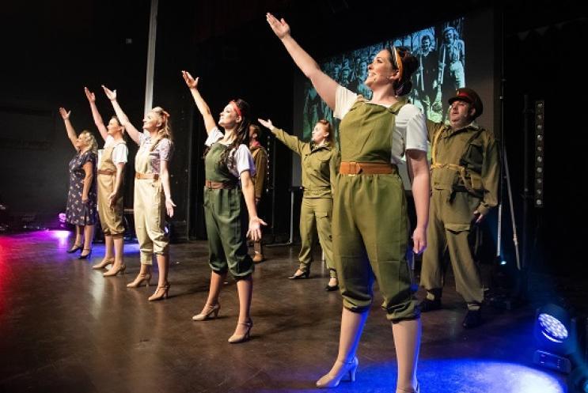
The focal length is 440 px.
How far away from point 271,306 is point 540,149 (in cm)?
263

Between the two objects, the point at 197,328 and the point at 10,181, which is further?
the point at 10,181

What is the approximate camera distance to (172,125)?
823 cm

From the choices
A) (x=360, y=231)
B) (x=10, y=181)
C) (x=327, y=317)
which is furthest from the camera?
(x=10, y=181)

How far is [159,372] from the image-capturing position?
7.50ft

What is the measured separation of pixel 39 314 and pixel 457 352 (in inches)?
116

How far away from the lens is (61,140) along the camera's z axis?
944 cm

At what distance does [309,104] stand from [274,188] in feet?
5.17

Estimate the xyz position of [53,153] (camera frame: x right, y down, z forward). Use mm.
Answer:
(-5077, -902, 9375)

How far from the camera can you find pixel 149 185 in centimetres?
381

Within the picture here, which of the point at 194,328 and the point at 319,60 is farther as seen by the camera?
the point at 319,60

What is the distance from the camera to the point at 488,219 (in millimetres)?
5316

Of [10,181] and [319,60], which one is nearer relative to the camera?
[319,60]

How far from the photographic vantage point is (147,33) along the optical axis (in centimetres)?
955

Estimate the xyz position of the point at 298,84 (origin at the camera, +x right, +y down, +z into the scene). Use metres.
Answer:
(0.08, -1.95, 7.70)

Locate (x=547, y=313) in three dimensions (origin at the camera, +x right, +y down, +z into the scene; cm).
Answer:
(139, 64, 244)

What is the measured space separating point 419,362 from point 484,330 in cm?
90

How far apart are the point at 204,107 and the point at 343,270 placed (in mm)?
1860

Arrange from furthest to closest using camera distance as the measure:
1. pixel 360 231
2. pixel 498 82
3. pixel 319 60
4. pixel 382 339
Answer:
pixel 319 60 > pixel 498 82 > pixel 382 339 > pixel 360 231

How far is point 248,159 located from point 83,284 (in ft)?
8.14

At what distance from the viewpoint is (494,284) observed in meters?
4.05

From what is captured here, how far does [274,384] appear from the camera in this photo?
216 centimetres

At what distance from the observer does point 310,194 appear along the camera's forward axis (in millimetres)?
4648
